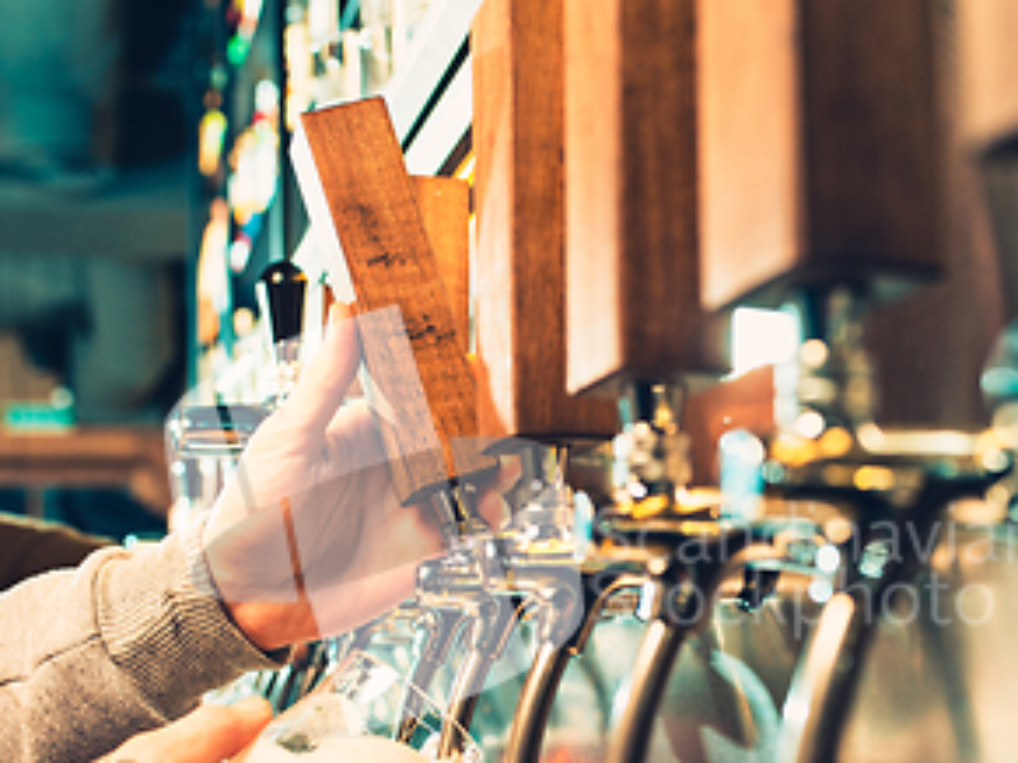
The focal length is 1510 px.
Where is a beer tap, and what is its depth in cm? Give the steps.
Location: (407, 323)
Edges: (358, 106), (463, 715)
Apparent size = √((463 - 358)² + (715 - 106)²) = 618 px
Physical size ≈ 22.2 cm
Distance from the camera = focal length × physical size / apparent size = 1510 × 22.2 / 618 = 54.2 cm
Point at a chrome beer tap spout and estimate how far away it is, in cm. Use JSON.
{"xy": [841, 526], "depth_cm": 37.8}
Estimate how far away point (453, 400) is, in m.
0.538
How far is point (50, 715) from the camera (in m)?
0.661
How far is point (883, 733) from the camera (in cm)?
50.9
